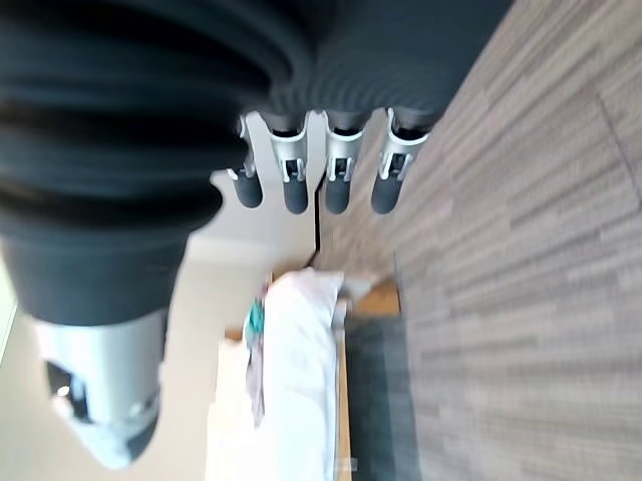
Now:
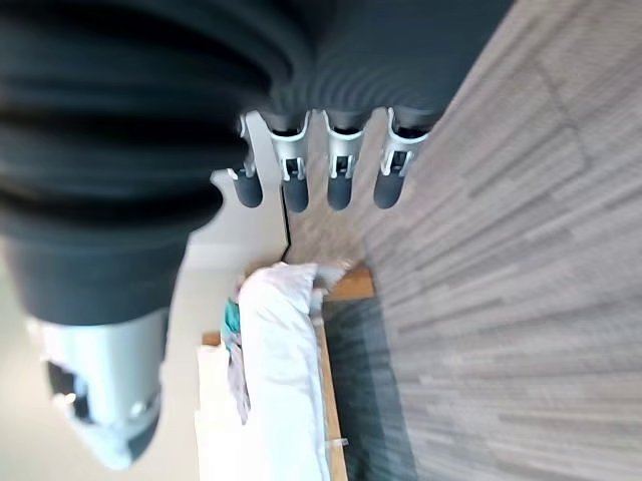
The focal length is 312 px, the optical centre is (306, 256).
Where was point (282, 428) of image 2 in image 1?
[292, 438]
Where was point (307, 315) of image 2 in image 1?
[329, 325]
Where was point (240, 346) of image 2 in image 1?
[261, 347]
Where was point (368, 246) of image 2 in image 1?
[398, 261]
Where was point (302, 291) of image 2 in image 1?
[326, 299]
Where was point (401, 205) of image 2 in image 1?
[436, 224]
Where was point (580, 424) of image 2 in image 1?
out of view
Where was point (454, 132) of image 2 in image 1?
[500, 156]
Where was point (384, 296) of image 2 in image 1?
[410, 316]
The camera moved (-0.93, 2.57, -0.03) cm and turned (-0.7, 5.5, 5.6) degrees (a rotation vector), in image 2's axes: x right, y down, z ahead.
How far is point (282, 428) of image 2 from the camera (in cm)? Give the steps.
Match in image 1: (292, 438)
Lens distortion: small
Without the rotation = (292, 438) rotated by (0.7, -5.5, -5.6) degrees = (280, 436)
Shift in y = 436 - 428 = 8 px, too small to triangulate
Estimated depth ≈ 105.7 cm
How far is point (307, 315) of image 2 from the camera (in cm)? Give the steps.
Match in image 1: (329, 325)
Lens distortion: small
Without the rotation = (329, 325) rotated by (0.7, -5.5, -5.6) degrees = (305, 320)
Shift in y = 320 - 315 = 5 px, too small to triangulate
Estimated depth ≈ 120.9 cm
